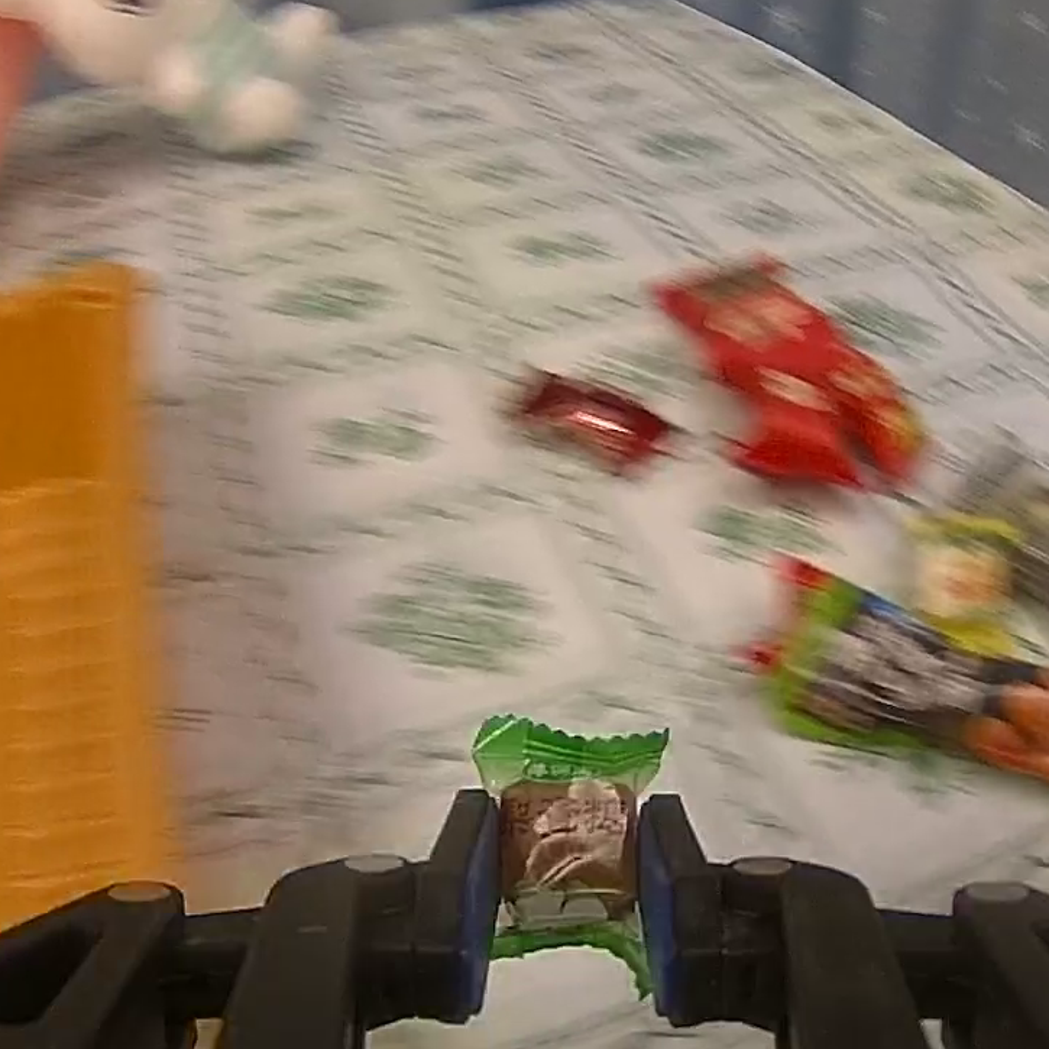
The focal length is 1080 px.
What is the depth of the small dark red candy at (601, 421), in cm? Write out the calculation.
True size: about 4.9 cm
Endpoints: (525, 384), (657, 449)
Apparent size = sqrt((657 - 525)^2 + (449 - 384)^2) = 147 px
Depth = focal length * true size / apparent size = 1080 * 4.9 / 147 = 36.0 cm
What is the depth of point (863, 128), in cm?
53.7
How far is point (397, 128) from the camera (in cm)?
53.7
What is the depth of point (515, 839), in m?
0.130
